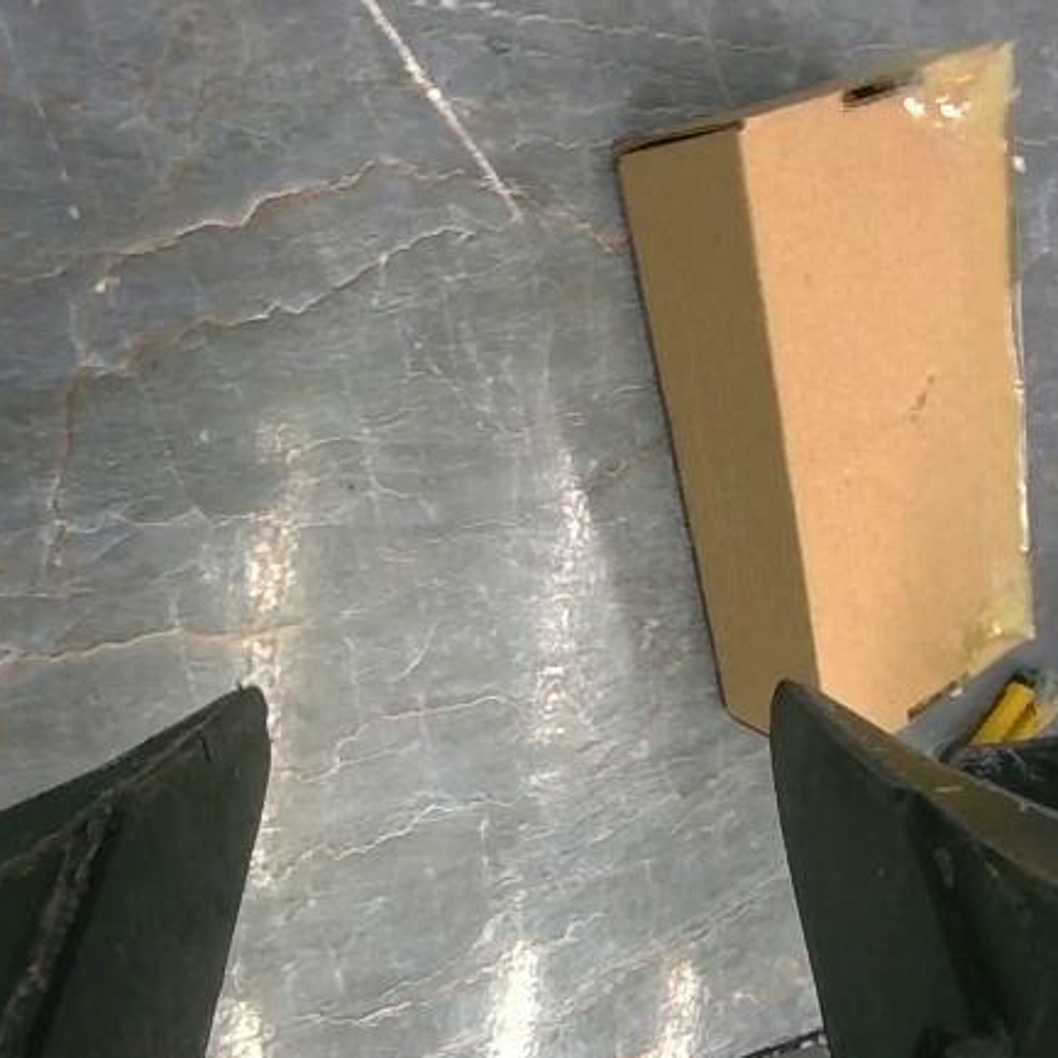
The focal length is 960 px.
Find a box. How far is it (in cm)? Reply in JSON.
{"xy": [822, 233], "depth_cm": 22.8}
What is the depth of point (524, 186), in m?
0.242
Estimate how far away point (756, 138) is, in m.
0.212
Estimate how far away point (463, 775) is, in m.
0.275
